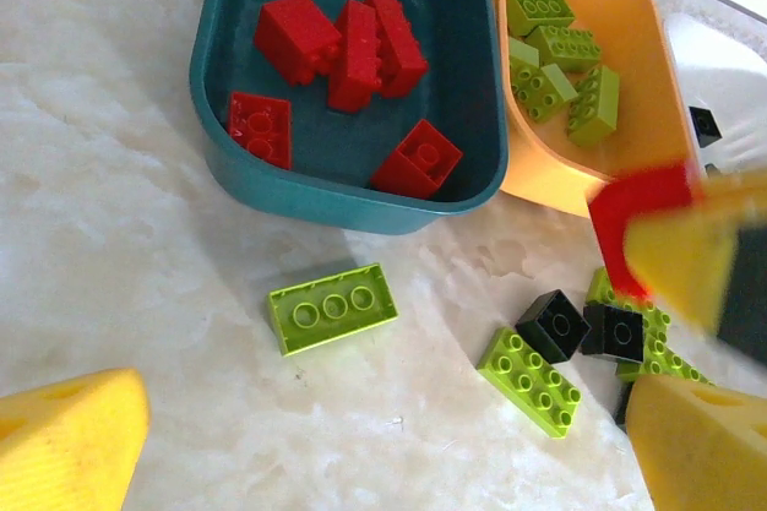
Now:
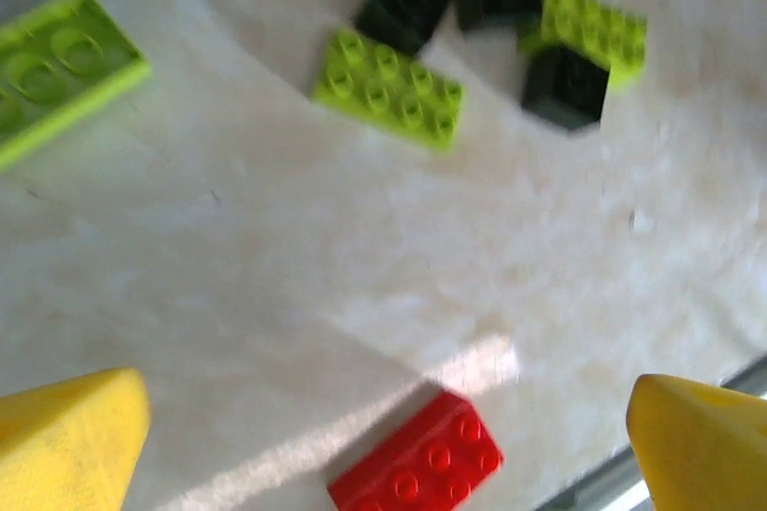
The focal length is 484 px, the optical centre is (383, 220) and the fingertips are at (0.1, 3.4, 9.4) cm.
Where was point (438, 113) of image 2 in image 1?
[561, 409]
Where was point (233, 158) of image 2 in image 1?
[419, 394]
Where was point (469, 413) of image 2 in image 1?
out of view
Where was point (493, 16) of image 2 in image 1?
[610, 354]
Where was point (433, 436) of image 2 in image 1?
out of view
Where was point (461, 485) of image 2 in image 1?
out of view
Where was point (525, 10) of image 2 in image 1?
[631, 353]
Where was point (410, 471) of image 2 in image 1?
out of view
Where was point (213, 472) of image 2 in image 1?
out of view
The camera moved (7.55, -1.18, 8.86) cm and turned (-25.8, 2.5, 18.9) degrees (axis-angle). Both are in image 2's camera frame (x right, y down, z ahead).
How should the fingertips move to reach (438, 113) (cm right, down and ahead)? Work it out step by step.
Match in image 1: (561, 409)
Lens distortion: small
Without the rotation = (561, 409) rotated by (25.8, -2.5, -18.9) degrees = (544, 125)
Shift in x = 544 - 438 = 106 px
Pixels from centre = 544 - 383 = 161 px
Depth = (focal length · move right - pixels from centre · move ahead) / shift = (484 · 7.55 - 161 · 8.86) / 106 = (3654.2 - 1426.46) / 106 = 2227.74 / 106 = 21.0 cm
Right of the camera = (x - centre x) · depth / focal length = (438 - 383) · 21.0 / 484 = 2.4 cm
Down from the camera = (y - centre y) · depth / focal length = (113 - 220) · 21.0 / 484 = -4.6 cm
From the fingertips = (right, down, depth) - fingertips = (2.4, -4.6, 21.0) - (0.1, 3.4, 9.4) = (2.3, -8.0, 11.6) cm
Is that point where the fingertips would close? no
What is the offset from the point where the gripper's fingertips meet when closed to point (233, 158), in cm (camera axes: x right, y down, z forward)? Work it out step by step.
Match in image 1: (419, 394)
Lens distortion: small
Without the rotation = (419, 394) rotated by (25.8, -2.5, -18.9) degrees = (413, 156)
Shift in x = 413 - 233 = 180 px
Pixels from centre = 413 - 383 = 30 px
Depth = (focal length · move right - pixels from centre · move ahead) / shift = (484 · 7.55 - 30 · 8.86) / 180 = (3654.2 - 265.8) / 180 = 3388.4 / 180 = 18.8 cm
Right of the camera = (x - centre x) · depth / focal length = (233 - 383) · 18.8 / 484 = -5.8 cm
Down from the camera = (y - centre y) · depth / focal length = (158 - 220) · 18.8 / 484 = -2.4 cm
From the fingertips = (right, down, depth) - fingertips = (-5.8, -2.4, 18.8) - (0.1, 3.4, 9.4) = (-5.9, -5.8, 9.4) cm
Is that point where the fingertips would close? no
